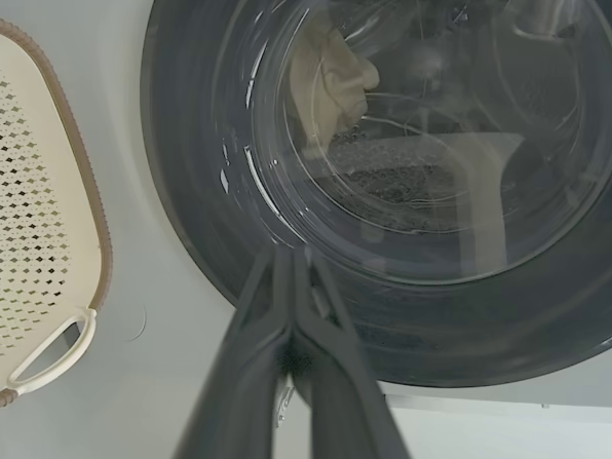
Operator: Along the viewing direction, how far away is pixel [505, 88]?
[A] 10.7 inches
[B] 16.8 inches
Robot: [B]
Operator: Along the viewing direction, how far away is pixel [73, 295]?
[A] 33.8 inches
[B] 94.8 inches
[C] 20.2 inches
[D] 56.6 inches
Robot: [C]
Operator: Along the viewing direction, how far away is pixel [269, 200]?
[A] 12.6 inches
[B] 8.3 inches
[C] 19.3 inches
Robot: [C]
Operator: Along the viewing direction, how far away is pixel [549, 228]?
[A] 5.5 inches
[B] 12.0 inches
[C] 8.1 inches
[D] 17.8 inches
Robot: [D]
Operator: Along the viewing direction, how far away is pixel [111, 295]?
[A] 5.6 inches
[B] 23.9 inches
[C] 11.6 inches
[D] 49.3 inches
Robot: [B]
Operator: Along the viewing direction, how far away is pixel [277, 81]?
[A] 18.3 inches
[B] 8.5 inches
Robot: [A]
